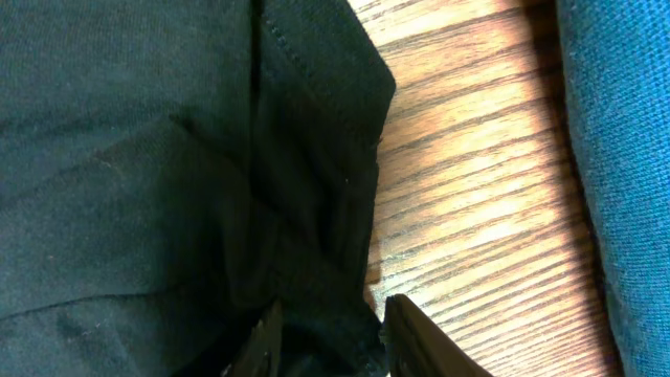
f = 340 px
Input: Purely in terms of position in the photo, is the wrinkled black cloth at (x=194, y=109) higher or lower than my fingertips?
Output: higher
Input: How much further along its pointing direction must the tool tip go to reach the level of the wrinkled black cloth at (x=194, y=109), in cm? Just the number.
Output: 1.3
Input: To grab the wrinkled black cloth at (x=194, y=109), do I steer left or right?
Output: left
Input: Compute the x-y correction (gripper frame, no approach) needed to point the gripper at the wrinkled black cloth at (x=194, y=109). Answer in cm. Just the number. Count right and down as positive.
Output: [-3.4, -5.4]
